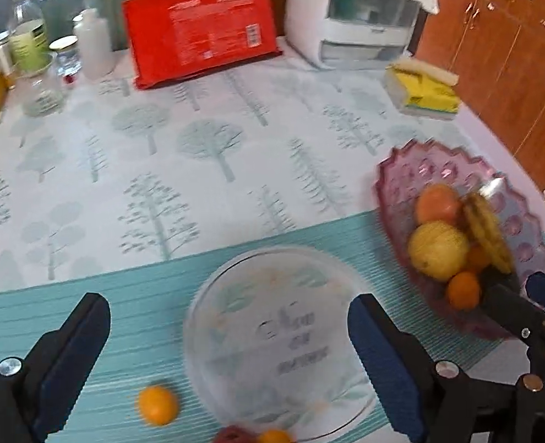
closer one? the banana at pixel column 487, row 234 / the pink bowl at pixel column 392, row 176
The banana.
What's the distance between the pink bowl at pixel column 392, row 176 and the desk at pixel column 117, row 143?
Approx. 14.3in.
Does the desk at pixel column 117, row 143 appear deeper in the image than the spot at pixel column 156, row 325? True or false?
True.
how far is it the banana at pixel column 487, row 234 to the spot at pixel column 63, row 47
Approx. 27.9in.
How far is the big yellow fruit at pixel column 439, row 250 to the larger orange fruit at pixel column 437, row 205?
Approx. 3.0in.
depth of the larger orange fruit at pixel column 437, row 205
Approx. 14.7in.
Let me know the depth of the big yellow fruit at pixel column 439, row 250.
Approx. 12.6in.
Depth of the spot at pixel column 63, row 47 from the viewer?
Approx. 18.7in.
